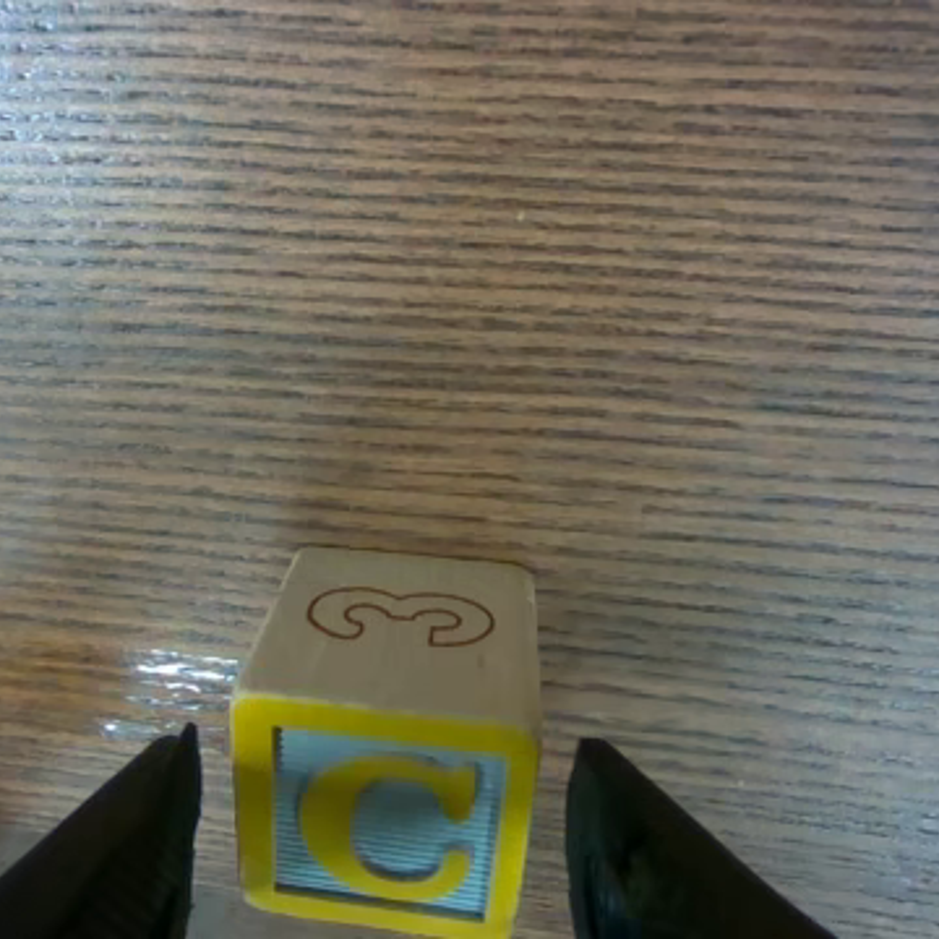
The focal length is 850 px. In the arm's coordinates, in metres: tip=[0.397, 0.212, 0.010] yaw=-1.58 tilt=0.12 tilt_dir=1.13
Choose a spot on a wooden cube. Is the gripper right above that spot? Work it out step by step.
Wooden cube: at (387, 692)
Where the gripper would land: (381, 777)
Offset right in the image ~ 0.002 m
Offset up in the image ~ 0.017 m
Image right, in the arm's axes = (cos(yaw), sin(yaw)) = (cos(-1.58), sin(-1.58)) = (-0.009, -1.000)
Image up, in the arm's axes = (-sin(yaw), cos(yaw)) = (1.000, -0.009)
Move = offset right * image right + offset up * image up = 0.002 * (-0.009, -1.000) + 0.017 * (1.000, -0.009) = (0.017, -0.002) m
Target = tip + move = (0.397, 0.212) + (0.017, -0.002) = (0.414, 0.210) m
Distance to move = sqrt(0.017**2 + (-0.002)**2) = 0.017 m
Lined up (within 0.02 m)? 0.017 < 0.02, so yes
